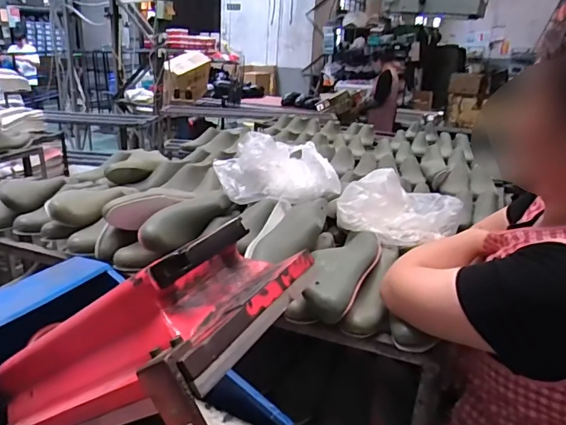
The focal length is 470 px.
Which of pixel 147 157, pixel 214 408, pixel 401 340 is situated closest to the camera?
pixel 401 340

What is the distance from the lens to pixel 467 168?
1820 millimetres

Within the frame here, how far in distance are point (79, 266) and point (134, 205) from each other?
0.545 feet

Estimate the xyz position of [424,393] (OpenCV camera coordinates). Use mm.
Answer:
(240, 308, 814)

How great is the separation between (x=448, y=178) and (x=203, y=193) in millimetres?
916

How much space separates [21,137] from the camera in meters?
1.99

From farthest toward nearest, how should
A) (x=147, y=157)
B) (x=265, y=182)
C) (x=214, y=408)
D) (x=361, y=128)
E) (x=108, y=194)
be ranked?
(x=361, y=128) > (x=147, y=157) > (x=108, y=194) > (x=265, y=182) > (x=214, y=408)

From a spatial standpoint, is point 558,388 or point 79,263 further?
point 79,263

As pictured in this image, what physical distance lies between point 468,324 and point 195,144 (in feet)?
5.03

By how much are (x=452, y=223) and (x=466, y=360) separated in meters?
0.38

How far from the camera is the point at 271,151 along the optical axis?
1003 mm

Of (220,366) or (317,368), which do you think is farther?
(317,368)

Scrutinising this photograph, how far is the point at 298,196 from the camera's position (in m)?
1.00

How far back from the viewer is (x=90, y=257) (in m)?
0.97

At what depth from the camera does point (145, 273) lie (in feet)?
1.62

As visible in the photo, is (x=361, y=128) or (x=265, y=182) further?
(x=361, y=128)

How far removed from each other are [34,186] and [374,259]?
2.753 feet

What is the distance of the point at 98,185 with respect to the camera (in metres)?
1.26

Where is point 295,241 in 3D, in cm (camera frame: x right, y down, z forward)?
(2.2, 5.4, 86.6)

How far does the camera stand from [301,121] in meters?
2.51

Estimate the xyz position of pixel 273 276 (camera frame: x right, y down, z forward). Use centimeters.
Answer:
(-1.3, 8.0, 58.0)

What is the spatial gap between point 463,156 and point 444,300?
1443mm

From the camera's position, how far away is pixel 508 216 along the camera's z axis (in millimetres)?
966
